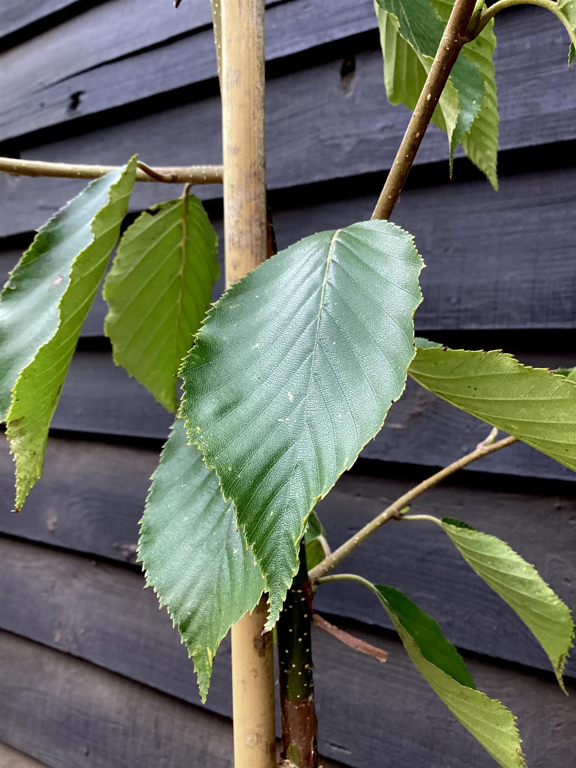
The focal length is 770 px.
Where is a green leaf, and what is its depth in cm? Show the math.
Location: (301, 378)
Edge pixels: (270, 624), (368, 221)
Size in pixels = sqrt((368 - 270)^2 + (624 - 221)^2) = 415 px
True size ≈ 11.3 cm
Distance from the camera = focal length * true size / size in pixels = 770 * 11.3 / 415 = 21.0 cm
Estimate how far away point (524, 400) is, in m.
0.216
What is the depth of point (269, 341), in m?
0.217
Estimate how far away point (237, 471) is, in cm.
19.8
